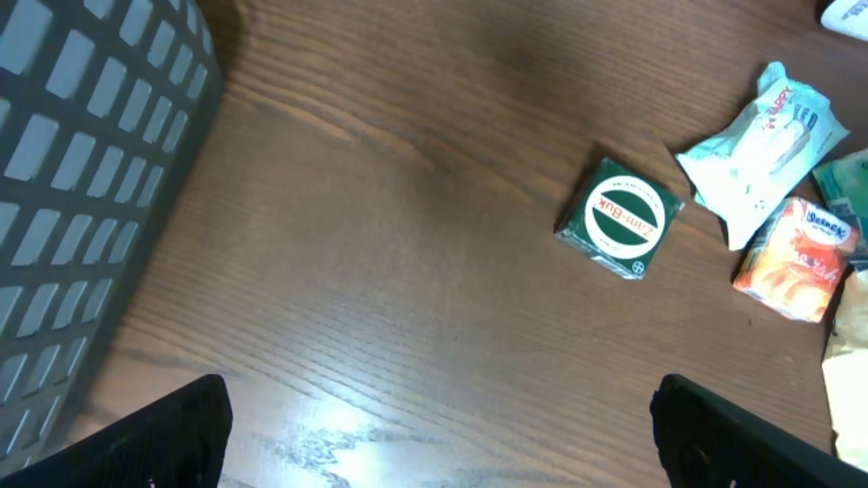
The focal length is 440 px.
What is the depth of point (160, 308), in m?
0.308
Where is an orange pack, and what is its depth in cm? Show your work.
Position in the image: (794, 265)
Edges: (773, 308), (822, 210)
Span in pixels = √((822 − 773)² + (308 − 210)²) = 110 px
Actual span ≈ 7.5 cm
Depth = focal length × actual span ÷ span in pixels = 440 × 7.5 ÷ 110 = 30.0 cm
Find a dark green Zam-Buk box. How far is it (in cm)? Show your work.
Position in the image: (616, 222)
Edges: (595, 261), (642, 179)
Span in pixels = √((642 − 595)² + (261 − 179)²) = 95 px
Actual span ≈ 6.5 cm
Depth = focal length × actual span ÷ span in pixels = 440 × 6.5 ÷ 95 = 30.1 cm
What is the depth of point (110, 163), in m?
0.219
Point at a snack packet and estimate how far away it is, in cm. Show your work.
Position in the image: (746, 167)
Edges: (705, 205), (819, 93)
Span in pixels = √((819 − 705)² + (205 − 93)²) = 160 px
Actual span ≈ 11.4 cm
Depth = focal length × actual span ÷ span in pixels = 440 × 11.4 ÷ 160 = 31.4 cm
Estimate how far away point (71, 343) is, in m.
0.248
